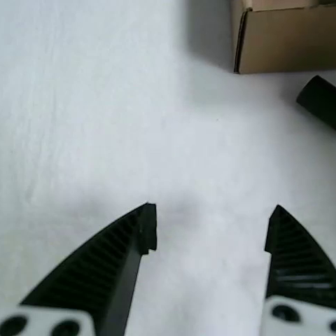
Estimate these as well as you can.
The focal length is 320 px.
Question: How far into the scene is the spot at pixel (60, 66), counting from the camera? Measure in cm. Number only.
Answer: 22

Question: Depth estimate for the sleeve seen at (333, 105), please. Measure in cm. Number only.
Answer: 18

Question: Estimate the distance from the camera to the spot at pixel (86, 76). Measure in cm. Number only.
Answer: 22

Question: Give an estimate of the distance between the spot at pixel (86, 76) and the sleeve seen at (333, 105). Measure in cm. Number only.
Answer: 16

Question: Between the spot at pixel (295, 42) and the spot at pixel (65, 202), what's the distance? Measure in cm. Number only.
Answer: 16

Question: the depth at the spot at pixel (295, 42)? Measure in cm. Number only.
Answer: 17

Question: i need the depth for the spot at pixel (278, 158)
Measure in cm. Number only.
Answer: 18

